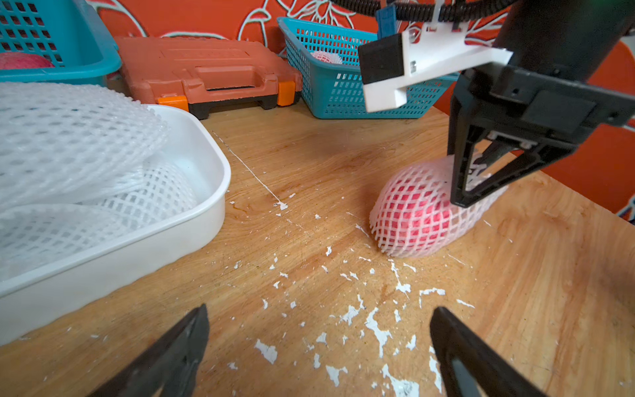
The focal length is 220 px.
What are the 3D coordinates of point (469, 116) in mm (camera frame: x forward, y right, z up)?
(147, 98, 47)

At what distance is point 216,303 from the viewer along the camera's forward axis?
18.4 centimetres

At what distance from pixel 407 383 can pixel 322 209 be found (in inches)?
6.77

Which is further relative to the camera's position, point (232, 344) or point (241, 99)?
point (241, 99)

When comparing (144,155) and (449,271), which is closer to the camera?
(144,155)

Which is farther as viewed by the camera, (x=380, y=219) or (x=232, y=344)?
(x=380, y=219)

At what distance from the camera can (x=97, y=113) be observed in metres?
0.151

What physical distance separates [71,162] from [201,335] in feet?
0.412

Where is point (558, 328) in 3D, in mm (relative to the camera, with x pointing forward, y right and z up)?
(233, 248, -134)

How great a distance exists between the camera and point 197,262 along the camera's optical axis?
0.203 m

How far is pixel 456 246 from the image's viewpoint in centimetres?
28.1

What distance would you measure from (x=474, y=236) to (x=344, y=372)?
0.242 m

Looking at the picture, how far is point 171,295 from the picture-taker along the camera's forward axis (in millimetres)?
182

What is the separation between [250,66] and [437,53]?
339mm

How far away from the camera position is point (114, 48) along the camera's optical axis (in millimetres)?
227

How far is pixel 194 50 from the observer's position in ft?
1.268

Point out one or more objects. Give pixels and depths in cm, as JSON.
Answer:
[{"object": "table", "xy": [309, 164], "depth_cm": 33.2}, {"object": "apple", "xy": [421, 211], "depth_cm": 20.7}]

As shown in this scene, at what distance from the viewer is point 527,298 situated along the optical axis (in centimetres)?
25.1
